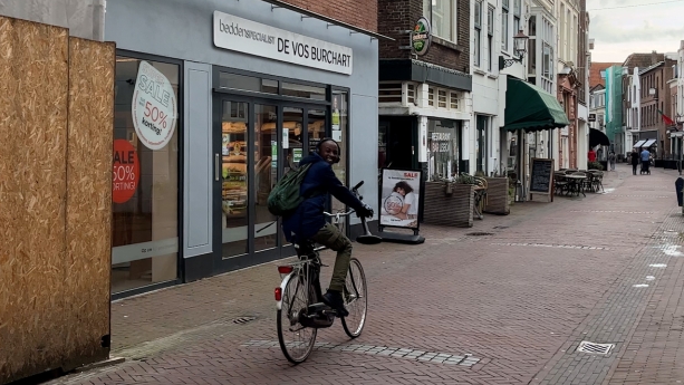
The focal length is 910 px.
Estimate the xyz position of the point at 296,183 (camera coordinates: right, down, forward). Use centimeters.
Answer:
(-36, -7, 712)

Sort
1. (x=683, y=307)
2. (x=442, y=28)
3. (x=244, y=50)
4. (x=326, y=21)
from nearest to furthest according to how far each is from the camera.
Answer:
(x=683, y=307), (x=244, y=50), (x=326, y=21), (x=442, y=28)

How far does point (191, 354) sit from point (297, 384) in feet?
4.09

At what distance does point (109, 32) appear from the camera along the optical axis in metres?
9.31

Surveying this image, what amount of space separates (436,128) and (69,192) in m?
15.2

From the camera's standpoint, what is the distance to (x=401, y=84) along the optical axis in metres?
19.0

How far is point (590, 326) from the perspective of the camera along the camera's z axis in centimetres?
866

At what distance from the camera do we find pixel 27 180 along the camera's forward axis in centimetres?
605

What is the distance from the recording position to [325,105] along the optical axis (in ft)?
46.8

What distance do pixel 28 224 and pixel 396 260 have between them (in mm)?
7839

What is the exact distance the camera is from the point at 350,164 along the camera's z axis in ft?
50.4

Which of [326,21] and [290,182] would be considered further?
[326,21]

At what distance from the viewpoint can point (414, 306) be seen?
951 cm

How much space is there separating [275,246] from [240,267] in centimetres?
109

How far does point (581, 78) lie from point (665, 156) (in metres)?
35.5

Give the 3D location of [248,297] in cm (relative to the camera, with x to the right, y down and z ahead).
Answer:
(-102, 114, 992)

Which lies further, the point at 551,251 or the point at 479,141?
the point at 479,141

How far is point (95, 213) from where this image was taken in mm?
6685

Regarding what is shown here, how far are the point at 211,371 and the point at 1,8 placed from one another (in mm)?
2987

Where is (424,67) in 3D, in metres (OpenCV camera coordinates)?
(1.77, -2.67, 19.27)

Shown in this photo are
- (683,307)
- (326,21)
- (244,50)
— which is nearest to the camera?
(683,307)

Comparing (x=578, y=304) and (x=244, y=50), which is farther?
(x=244, y=50)

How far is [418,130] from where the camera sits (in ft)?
63.7
